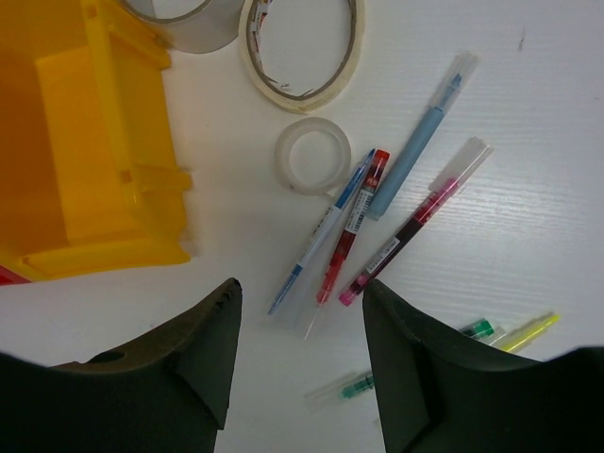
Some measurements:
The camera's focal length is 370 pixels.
(1) How far are the fingers' ends from the yellow bin at (92,183)?
1. 21.4cm 2. 13.7cm 3. 8.7cm
Solution: 1.
